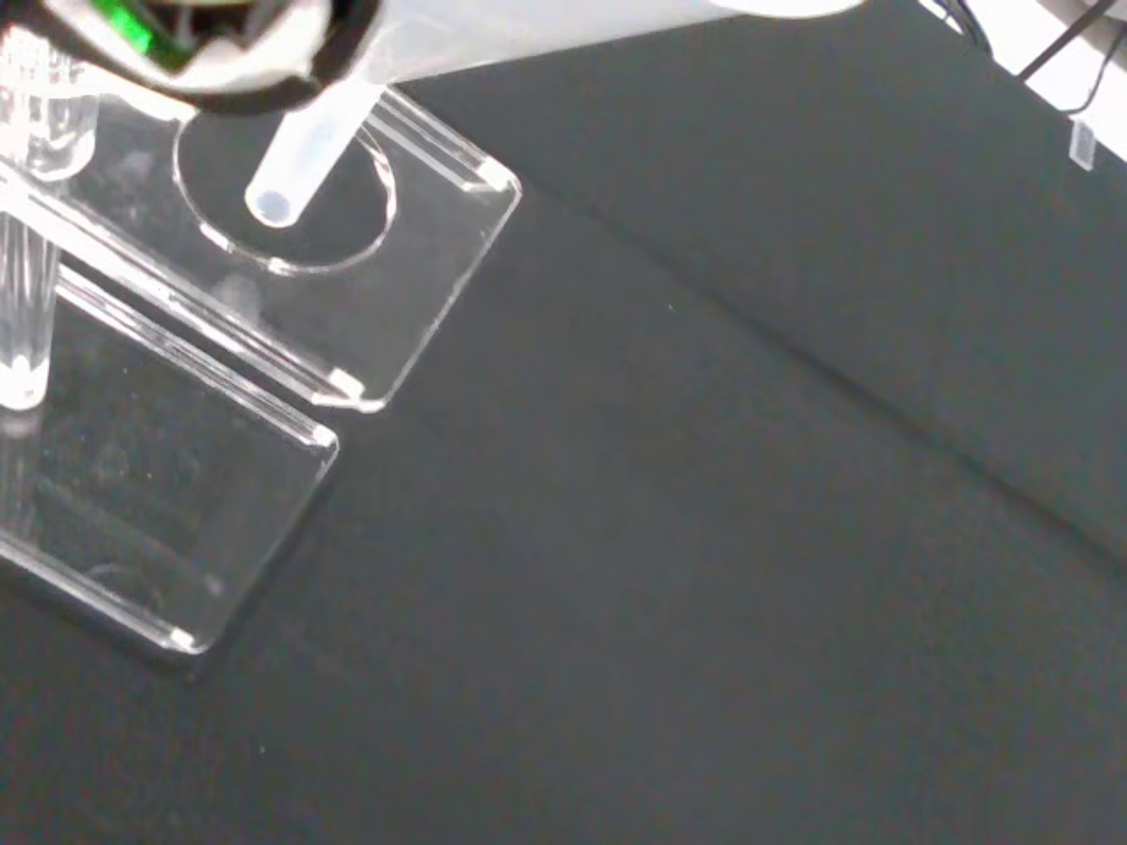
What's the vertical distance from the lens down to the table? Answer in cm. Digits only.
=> 37.4
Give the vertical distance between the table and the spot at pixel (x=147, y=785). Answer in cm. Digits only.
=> 0.0
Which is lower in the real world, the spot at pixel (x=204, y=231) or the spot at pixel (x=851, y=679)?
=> spot at pixel (x=851, y=679)
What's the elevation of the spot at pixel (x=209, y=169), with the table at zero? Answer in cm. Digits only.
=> 18.5
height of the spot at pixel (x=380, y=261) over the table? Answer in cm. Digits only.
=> 18.4
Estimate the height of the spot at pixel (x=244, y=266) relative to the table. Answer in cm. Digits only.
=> 18.2
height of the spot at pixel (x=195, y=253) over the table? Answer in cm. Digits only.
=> 18.1
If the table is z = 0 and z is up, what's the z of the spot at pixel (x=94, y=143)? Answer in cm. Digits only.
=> 18.2
